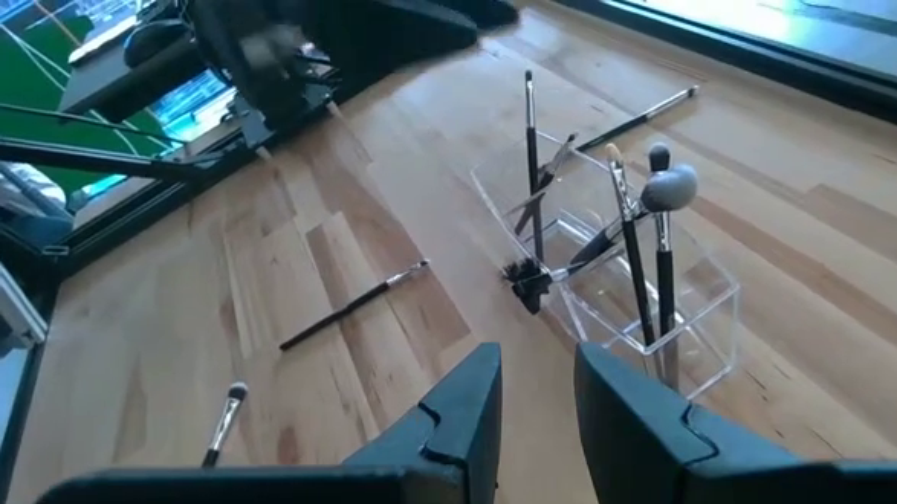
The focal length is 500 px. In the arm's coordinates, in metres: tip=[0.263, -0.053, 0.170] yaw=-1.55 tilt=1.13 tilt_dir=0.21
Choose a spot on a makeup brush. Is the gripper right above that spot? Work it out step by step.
Makeup brush: at (239, 388)
Going straight down, the gripper lands: below the image
Error right in the image ≈ -0.302 m
Error up in the image ≈ 0.137 m
Image right, in the arm's axes = (cos(yaw), sin(yaw)) = (cos(-1.55), sin(-1.55)) = (0.021, -1.000)
Image up, in the arm's axes = (-sin(yaw), cos(yaw)) = (1.000, 0.021)
Move = error right × image right + error up × image up = -0.302 × (0.021, -1.000) + 0.137 × (1.000, 0.021) = (0.131, 0.305) m
Goal = tip + move = (0.263, -0.053) + (0.131, 0.305) = (0.394, 0.252) m
Length of the move = √(0.131² + 0.305²) = 0.332 m
Lined up (within 0.02 m)? 0.332 ≥ 0.02, so no
